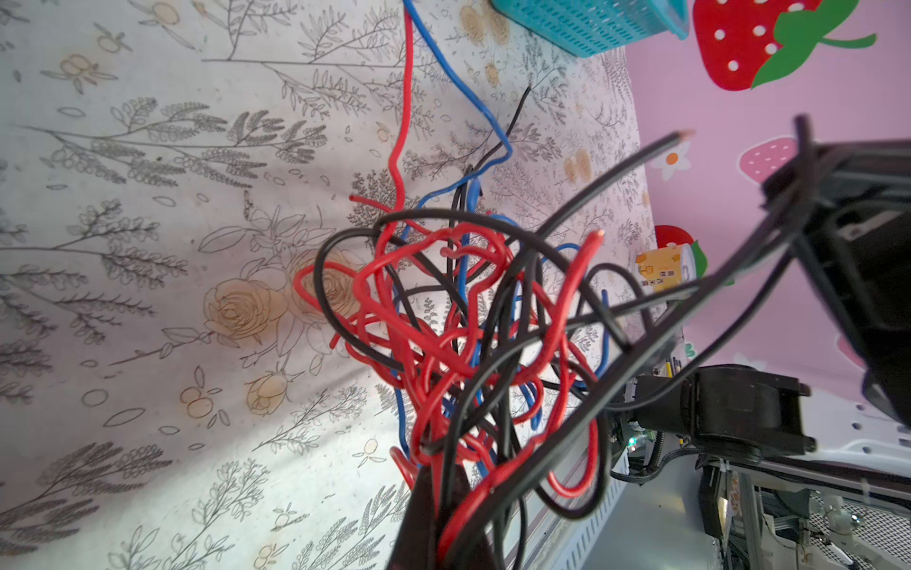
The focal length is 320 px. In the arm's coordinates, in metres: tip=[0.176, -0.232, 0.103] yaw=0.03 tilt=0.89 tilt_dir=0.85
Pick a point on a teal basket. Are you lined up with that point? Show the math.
Teal basket: at (590, 26)
Where the gripper would land if lowered straight down: (320, 425)
Error right in the image ~ 0.237 m
Error up in the image ~ 0.338 m
Image right, in the arm's axes = (cos(yaw), sin(yaw)) = (cos(0.03), sin(0.03)) = (1.000, 0.030)
Image up, in the arm's axes = (-sin(yaw), cos(yaw)) = (-0.030, 1.000)
Move = error right * image right + error up * image up = 0.237 * (1.000, 0.030) + 0.338 * (-0.030, 1.000) = (0.227, 0.345) m
Goal = tip + move = (0.176, -0.232) + (0.227, 0.345) = (0.403, 0.113) m
Distance to move = sqrt(0.227**2 + 0.345**2) = 0.413 m
Lined up (within 0.02 m)? 0.413 >= 0.02, so no
